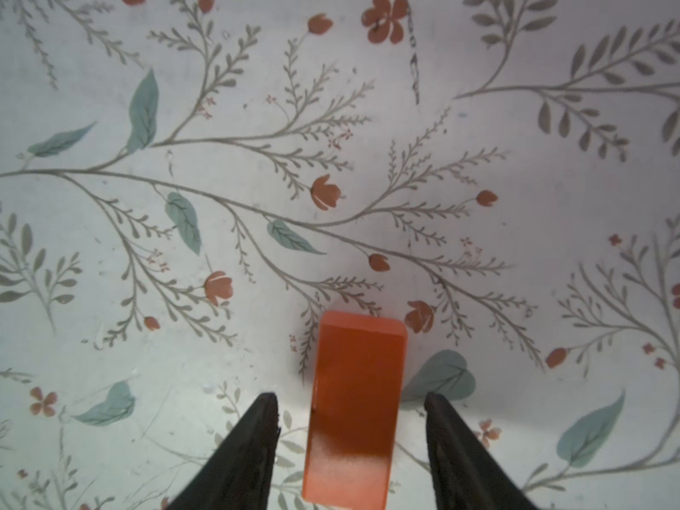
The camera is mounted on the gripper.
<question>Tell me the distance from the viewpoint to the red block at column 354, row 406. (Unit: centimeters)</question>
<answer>9.5 cm</answer>
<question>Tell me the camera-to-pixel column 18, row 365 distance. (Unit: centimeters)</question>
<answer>12.3 cm</answer>
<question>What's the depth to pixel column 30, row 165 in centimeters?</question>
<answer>11.5 cm</answer>
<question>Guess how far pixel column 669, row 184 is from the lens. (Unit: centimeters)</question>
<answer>9.5 cm</answer>
